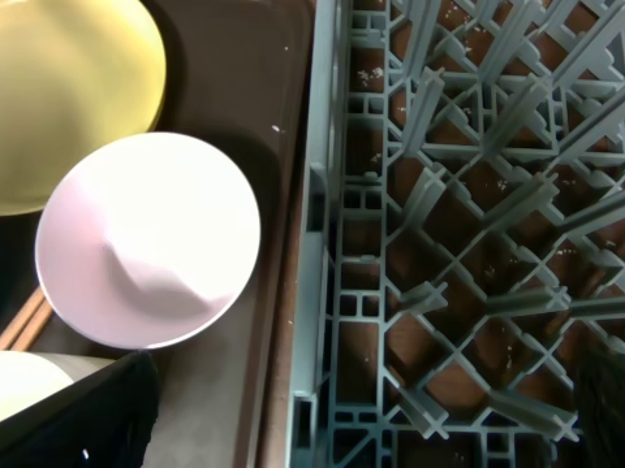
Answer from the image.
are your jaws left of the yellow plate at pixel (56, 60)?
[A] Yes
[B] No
B
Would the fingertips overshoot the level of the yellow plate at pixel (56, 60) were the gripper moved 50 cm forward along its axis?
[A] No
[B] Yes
B
